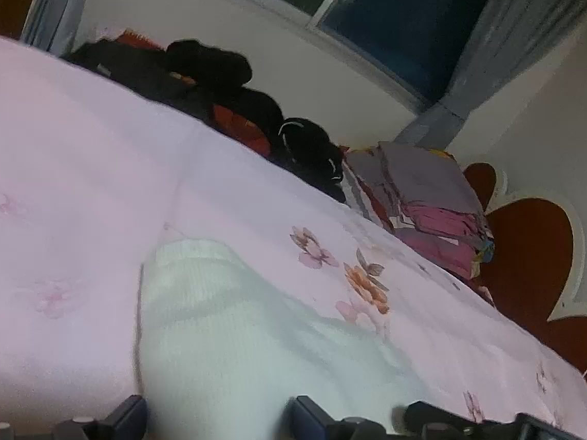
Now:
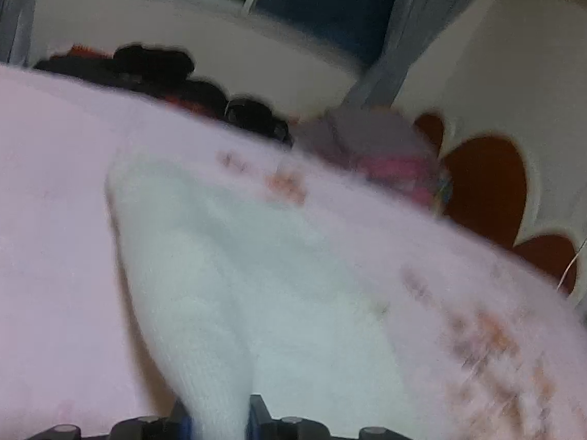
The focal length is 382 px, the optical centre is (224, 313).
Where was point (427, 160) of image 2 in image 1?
[474, 216]
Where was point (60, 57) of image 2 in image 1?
[108, 41]
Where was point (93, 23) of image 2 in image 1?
[150, 11]
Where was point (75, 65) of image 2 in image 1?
[120, 56]
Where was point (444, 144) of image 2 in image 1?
[493, 199]
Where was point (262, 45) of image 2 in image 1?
[323, 64]
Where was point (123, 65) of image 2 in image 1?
[175, 63]
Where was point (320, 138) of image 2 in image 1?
[370, 174]
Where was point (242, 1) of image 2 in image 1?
[310, 14]
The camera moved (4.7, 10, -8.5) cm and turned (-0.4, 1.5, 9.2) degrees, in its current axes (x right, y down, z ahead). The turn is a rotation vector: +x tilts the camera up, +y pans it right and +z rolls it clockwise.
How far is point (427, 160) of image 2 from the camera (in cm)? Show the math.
Same point in image 1: (474, 216)
Lens distortion: too large to triangulate
Estimated depth ≈ 144.1 cm
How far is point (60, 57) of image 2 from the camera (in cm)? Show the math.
Same point in image 1: (108, 41)
Lens distortion: too large to triangulate
Estimated depth ≈ 82.5 cm
